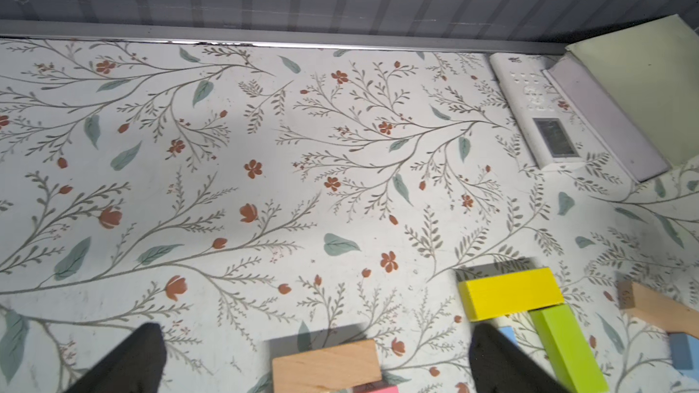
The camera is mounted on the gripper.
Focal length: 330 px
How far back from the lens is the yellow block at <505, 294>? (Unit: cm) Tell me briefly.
The distance from the camera to the yellow block at <505, 294> is 27.6cm.

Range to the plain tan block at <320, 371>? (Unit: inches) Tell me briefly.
The distance between the lens and the plain tan block at <320, 371> is 8.8in.

